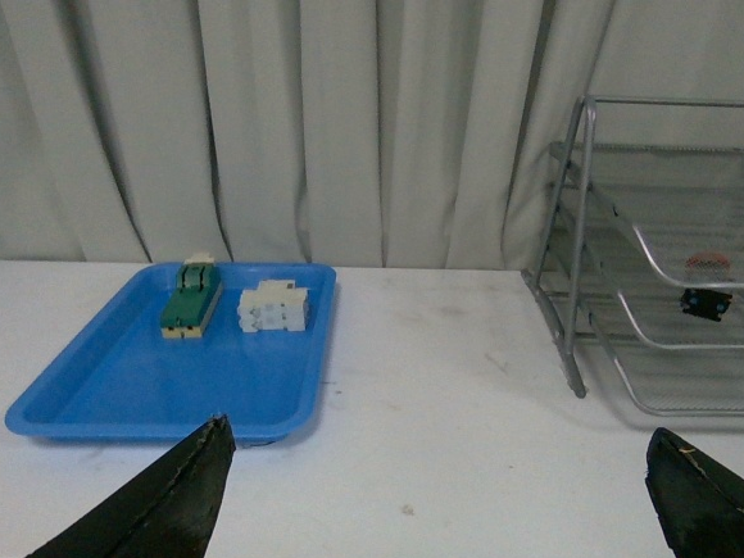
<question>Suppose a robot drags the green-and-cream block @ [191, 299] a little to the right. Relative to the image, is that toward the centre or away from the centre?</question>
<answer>toward the centre</answer>
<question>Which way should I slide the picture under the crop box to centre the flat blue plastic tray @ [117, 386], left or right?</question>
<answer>right</answer>
